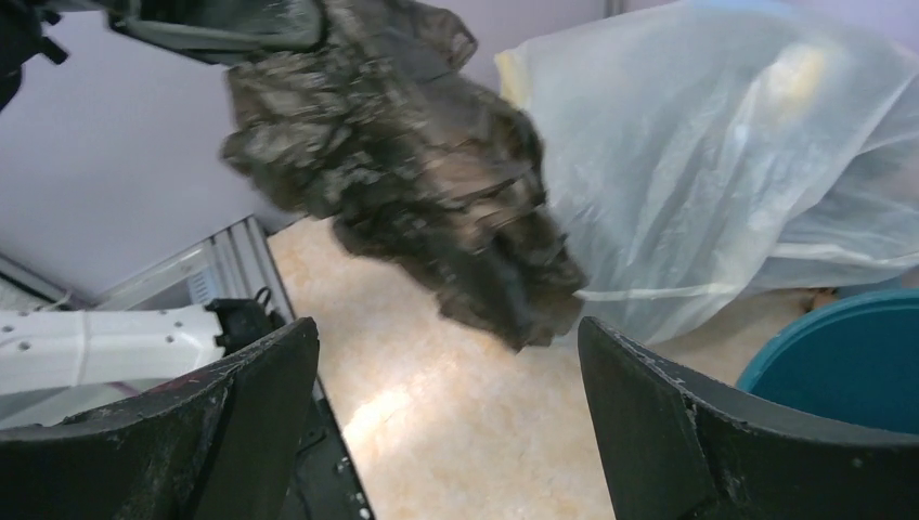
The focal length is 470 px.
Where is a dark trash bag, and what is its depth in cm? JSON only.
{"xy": [380, 146], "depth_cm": 16.8}
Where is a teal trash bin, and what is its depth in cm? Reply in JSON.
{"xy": [833, 368], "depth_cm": 30.9}
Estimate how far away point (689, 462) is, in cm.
7.9
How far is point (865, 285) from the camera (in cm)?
44.8
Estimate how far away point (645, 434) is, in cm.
9.7
